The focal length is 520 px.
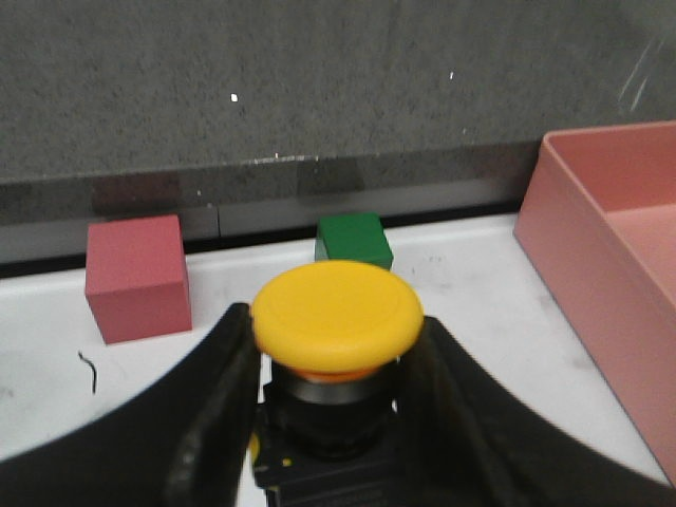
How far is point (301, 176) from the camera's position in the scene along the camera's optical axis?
0.39m

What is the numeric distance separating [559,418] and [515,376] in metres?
0.04

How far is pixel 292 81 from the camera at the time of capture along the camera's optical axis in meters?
0.45

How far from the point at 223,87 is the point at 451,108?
193 mm

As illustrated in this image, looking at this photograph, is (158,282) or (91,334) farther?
(91,334)

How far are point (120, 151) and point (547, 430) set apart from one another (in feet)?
1.16

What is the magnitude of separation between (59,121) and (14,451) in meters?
0.22

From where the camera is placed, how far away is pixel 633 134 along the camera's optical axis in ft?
1.44

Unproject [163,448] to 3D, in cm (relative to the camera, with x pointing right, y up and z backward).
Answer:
(-2.2, -2.7, -6.5)

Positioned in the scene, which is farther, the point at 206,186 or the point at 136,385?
the point at 206,186

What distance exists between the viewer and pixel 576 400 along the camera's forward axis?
1.218ft

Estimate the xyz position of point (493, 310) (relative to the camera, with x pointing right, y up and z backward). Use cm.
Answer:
(12.5, -6.5, -42.0)

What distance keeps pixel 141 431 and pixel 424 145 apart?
1.189ft

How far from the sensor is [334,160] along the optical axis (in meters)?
0.39

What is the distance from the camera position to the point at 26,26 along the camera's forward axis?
46.0cm

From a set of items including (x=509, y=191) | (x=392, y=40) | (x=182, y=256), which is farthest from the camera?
(x=392, y=40)

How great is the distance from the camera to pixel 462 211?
0.49 m

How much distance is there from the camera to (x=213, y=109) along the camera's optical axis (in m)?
0.41

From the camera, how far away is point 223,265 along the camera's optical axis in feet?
1.39

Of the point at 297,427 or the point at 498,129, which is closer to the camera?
the point at 297,427

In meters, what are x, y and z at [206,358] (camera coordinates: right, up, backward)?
(-0.023, -0.023, -0.091)

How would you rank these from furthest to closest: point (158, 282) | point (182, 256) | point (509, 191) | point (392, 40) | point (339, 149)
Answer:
point (392, 40) → point (509, 191) → point (339, 149) → point (182, 256) → point (158, 282)

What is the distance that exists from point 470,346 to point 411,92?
0.22 meters
